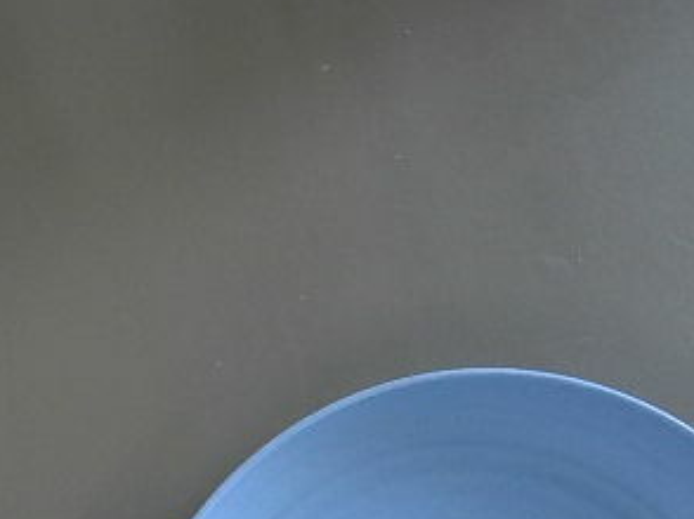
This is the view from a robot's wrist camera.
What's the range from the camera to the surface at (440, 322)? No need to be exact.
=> Roughly 14 inches.
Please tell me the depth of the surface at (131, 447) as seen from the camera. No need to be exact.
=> Roughly 13 inches.
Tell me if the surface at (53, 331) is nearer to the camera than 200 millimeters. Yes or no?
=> No.
